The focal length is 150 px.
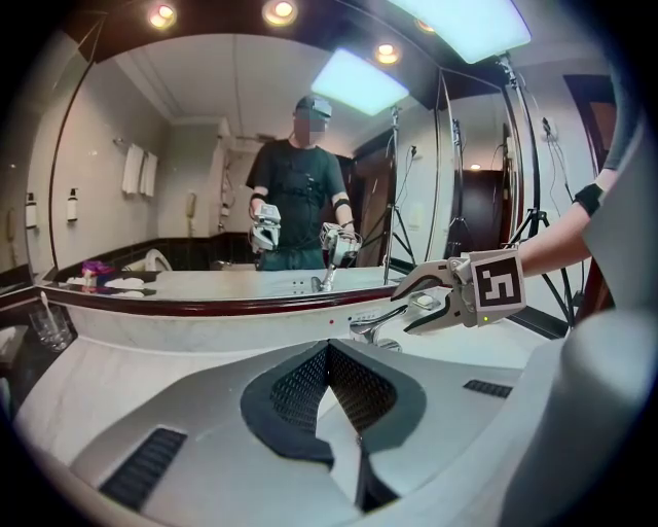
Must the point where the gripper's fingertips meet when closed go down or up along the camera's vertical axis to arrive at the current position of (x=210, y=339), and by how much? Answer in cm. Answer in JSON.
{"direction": "down", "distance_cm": 11.0}

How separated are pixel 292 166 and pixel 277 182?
126 mm

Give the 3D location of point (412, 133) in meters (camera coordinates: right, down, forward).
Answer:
(0.648, -0.960, 0.877)

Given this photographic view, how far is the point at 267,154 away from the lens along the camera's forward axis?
728 mm

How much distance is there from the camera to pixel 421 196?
890 millimetres

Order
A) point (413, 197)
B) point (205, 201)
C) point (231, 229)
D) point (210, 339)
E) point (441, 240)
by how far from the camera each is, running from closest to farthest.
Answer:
point (210, 339)
point (441, 240)
point (413, 197)
point (205, 201)
point (231, 229)

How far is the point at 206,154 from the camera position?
1.141m

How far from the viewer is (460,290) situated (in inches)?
6.91

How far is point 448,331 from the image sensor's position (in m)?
0.412

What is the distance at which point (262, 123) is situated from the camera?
137.0cm

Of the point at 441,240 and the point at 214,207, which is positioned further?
the point at 214,207

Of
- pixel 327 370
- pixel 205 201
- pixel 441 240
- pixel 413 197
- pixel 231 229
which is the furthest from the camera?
pixel 231 229

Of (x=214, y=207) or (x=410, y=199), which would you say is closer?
(x=410, y=199)

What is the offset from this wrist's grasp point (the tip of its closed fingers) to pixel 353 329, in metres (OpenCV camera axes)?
(0.044, 0.081, 0.174)

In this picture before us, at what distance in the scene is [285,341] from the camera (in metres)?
0.330

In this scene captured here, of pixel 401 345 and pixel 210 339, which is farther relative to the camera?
pixel 401 345

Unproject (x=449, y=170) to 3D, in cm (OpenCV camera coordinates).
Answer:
(73.5, -54.1, 70.1)

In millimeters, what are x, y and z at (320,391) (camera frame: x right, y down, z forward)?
(-4, 91, 89)

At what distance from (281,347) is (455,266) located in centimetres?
37.8

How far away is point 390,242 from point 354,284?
0.274 metres

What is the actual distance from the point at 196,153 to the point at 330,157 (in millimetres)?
1419

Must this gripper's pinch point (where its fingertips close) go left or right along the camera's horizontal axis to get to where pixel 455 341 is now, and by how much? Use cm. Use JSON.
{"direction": "right", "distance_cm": 39.1}

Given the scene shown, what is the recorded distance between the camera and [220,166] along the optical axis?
4.143 feet

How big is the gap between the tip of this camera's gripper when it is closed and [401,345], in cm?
36.7

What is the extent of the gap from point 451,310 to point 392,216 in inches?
24.45

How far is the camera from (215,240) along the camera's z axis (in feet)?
5.229

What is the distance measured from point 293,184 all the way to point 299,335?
753mm
